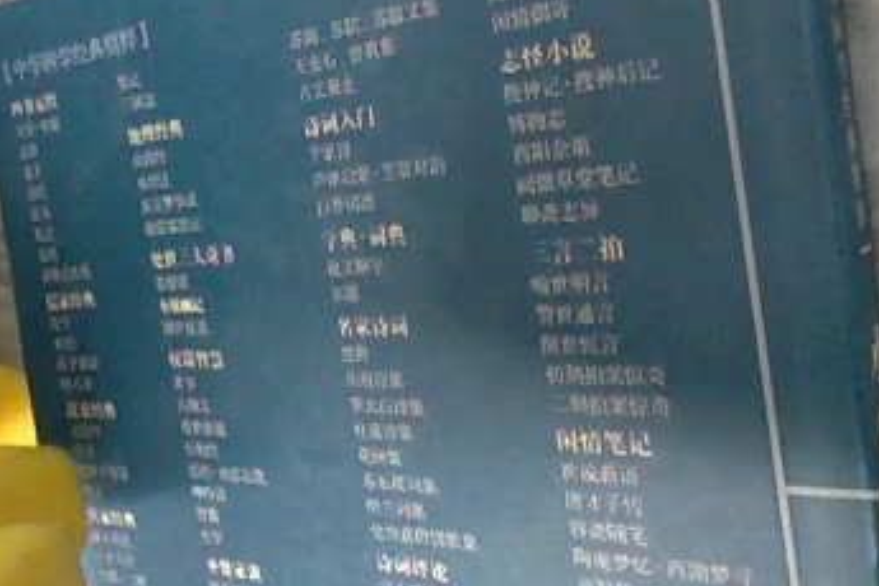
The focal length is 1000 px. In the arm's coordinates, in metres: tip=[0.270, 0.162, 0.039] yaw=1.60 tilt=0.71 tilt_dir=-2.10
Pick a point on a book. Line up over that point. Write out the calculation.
Book: at (436, 207)
Where the gripper would land: (566, 512)
Gap right in the picture ≈ -0.015 m
Gap up in the picture ≈ 0.031 m
Picture right, in the arm's axes = (cos(yaw), sin(yaw)) = (cos(1.60), sin(1.60)) = (-0.029, 1.000)
Picture up, in the arm's axes = (-sin(yaw), cos(yaw)) = (-1.000, -0.029)
Move = gap right × picture right + gap up × picture up = -0.015 × (-0.029, 1.000) + 0.031 × (-1.000, -0.029) = (-0.031, -0.016) m
Goal = tip + move = (0.270, 0.162) + (-0.031, -0.016) = (0.239, 0.146) m
Distance to move = √((-0.031)² + (-0.016)²) = 0.035 m
Lined up already (within 0.02 m)? 0.035 ≥ 0.02, so no
